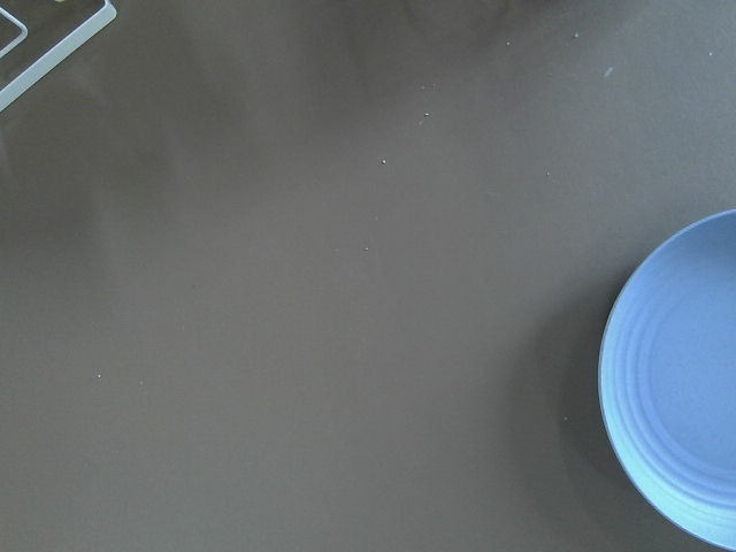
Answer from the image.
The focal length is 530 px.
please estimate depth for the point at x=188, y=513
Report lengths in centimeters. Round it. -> 37 centimeters
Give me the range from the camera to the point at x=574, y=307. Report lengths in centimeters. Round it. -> 37 centimeters
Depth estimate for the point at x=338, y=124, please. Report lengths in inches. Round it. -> 15 inches
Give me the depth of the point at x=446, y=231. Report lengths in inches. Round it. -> 15 inches
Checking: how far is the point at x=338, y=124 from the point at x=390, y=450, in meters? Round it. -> 0.23 meters
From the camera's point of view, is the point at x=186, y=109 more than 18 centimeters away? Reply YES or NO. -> YES
